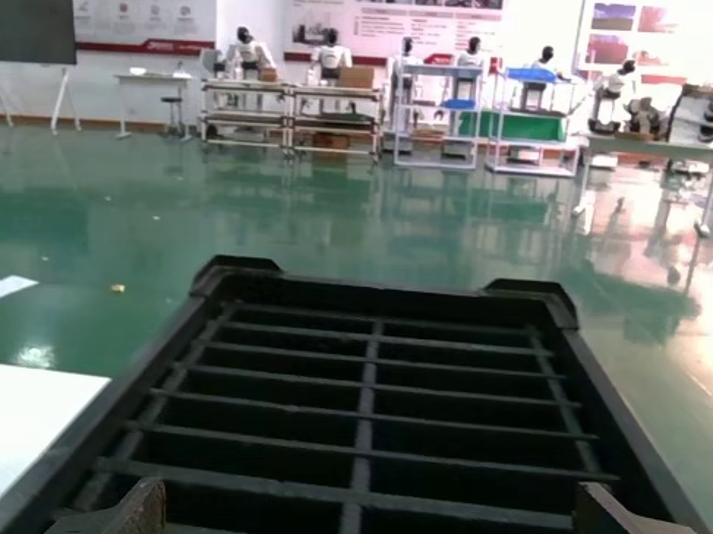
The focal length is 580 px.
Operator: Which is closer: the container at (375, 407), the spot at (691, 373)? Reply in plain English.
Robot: The container at (375, 407), by the look of it.
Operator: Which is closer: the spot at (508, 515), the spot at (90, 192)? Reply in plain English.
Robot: The spot at (508, 515), by the look of it.
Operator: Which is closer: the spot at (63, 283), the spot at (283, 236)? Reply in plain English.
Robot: The spot at (63, 283), by the look of it.
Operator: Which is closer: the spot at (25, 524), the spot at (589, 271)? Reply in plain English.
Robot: The spot at (25, 524), by the look of it.
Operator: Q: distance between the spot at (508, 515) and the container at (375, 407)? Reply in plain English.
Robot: Looks like 0.13 metres.
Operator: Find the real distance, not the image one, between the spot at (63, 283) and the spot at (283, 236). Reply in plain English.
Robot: It's about 1.31 metres.
